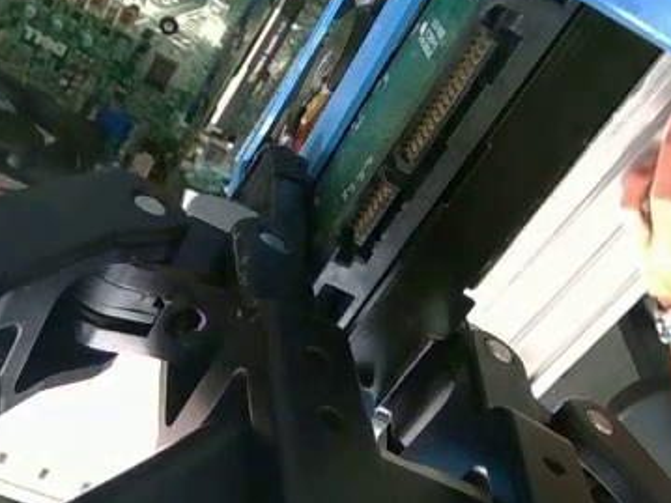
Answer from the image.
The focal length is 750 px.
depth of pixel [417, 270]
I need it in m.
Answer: 0.130 m
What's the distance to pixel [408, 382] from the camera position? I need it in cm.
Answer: 13.2 cm
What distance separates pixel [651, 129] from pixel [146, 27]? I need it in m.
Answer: 0.346 m
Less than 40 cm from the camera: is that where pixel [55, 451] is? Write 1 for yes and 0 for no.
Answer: 0
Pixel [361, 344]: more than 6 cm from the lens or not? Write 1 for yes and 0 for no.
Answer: 1
